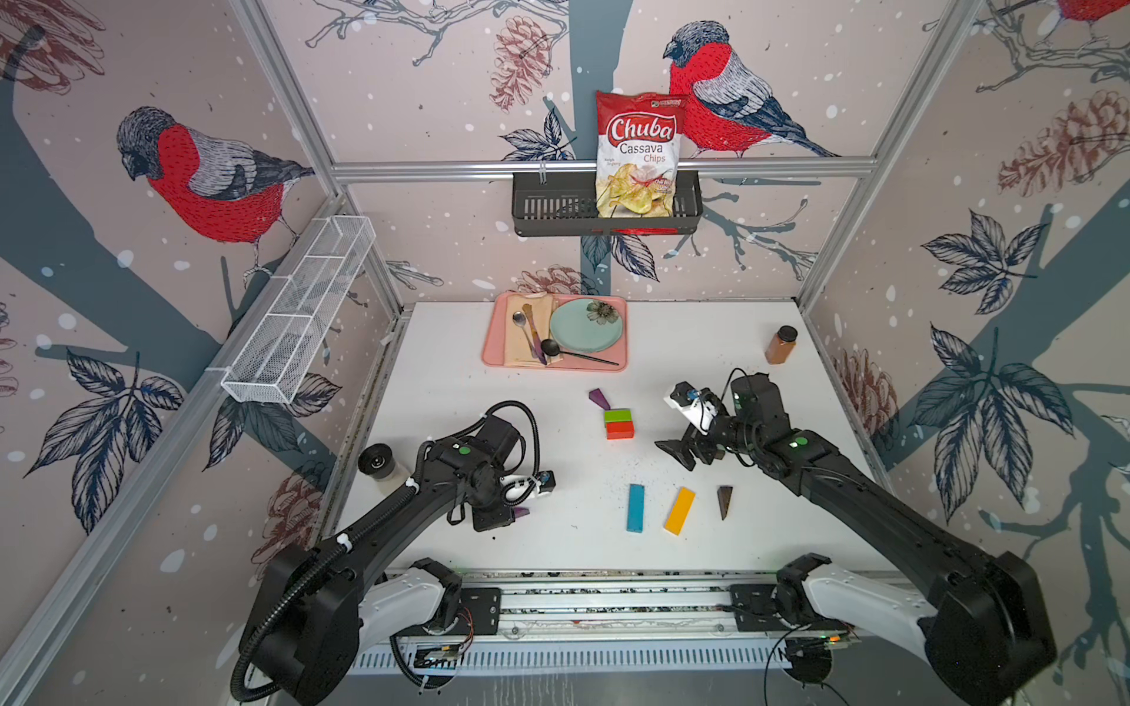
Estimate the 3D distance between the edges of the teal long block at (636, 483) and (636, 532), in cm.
9.4
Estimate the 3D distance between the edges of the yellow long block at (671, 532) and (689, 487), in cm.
9.7
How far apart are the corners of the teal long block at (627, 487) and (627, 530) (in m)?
0.08
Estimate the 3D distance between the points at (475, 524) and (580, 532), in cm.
22.5
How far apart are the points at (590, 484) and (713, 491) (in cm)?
25.4
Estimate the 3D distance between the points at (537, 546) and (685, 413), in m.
0.39
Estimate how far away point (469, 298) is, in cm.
125.7
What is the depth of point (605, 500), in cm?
87.9
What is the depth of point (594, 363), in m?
1.09
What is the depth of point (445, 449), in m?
0.60
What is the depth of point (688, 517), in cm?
85.6
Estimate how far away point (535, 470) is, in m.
0.73
